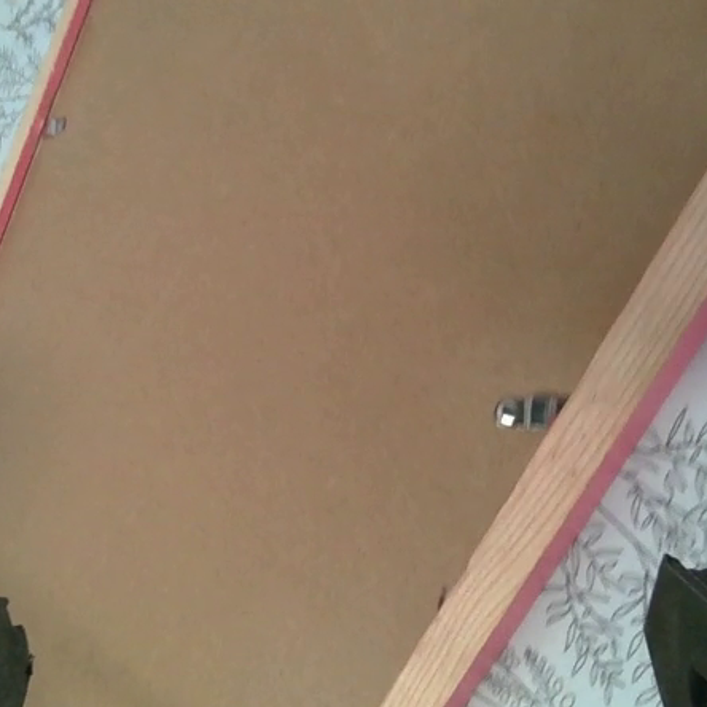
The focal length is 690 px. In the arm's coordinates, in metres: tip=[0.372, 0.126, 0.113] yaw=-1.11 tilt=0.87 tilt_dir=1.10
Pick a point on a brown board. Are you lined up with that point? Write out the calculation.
Brown board: pixel (359, 190)
Spot straight below the gripper: (571, 588)
Error right in the image ≈ -0.053 m
Error up in the image ≈ 0.122 m
Image right, in the arm's axes = (cos(yaw), sin(yaw)) = (cos(-1.11), sin(-1.11)) = (0.445, -0.896)
Image up, in the arm's axes = (-sin(yaw), cos(yaw)) = (0.896, 0.445)
Move = error right * image right + error up * image up = -0.053 * (0.445, -0.896) + 0.122 * (0.896, 0.445) = (0.086, 0.102) m
Target = tip + move = (0.372, 0.126) + (0.086, 0.102) = (0.458, 0.228) m
Distance to move = sqrt(0.086^2 + 0.102^2) = 0.133 m
Lined up (within 0.02 m)? 0.133 >= 0.02, so no
